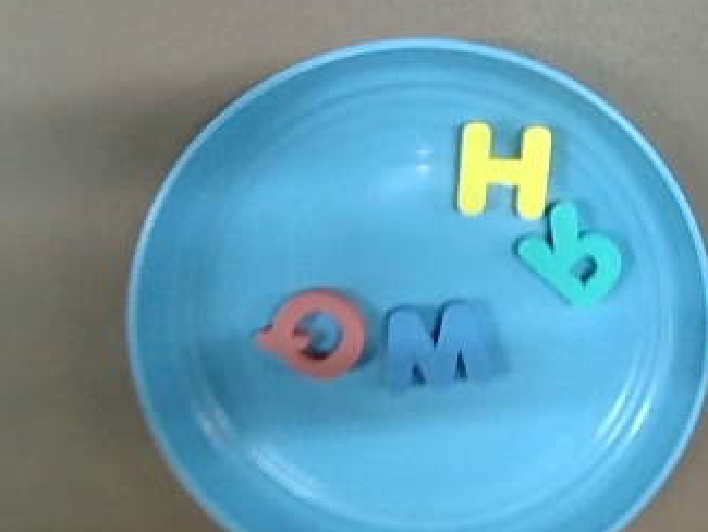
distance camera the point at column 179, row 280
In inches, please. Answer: 11.9 in.
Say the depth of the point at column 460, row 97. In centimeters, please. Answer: Estimated at 28.3 cm.
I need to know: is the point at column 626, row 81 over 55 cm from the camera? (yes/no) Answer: No
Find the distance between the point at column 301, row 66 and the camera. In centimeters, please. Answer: That's 26.9 cm.
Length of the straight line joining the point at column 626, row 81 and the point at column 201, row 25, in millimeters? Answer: roughly 148 mm
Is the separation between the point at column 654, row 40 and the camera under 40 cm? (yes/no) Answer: Yes
